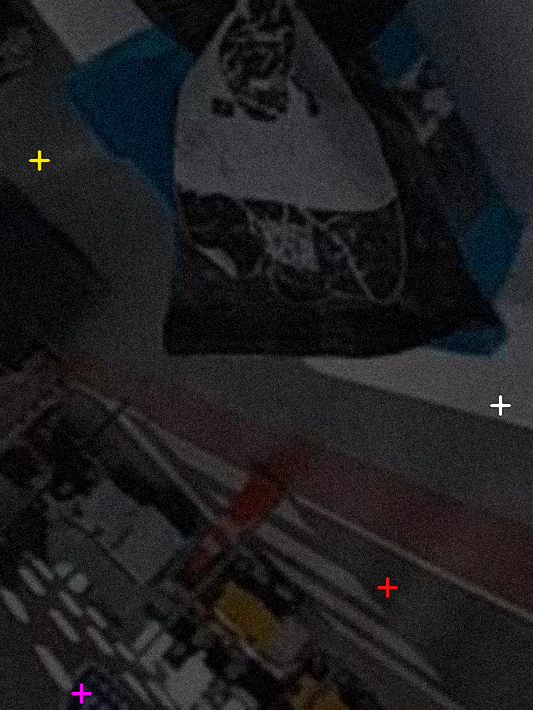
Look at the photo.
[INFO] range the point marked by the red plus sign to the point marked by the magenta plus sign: 201 cm.
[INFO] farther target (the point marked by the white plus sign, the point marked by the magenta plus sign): The point marked by the magenta plus sign.
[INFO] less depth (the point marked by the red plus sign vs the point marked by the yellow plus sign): The point marked by the yellow plus sign.
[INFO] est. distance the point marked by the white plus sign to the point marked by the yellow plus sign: 355 cm.
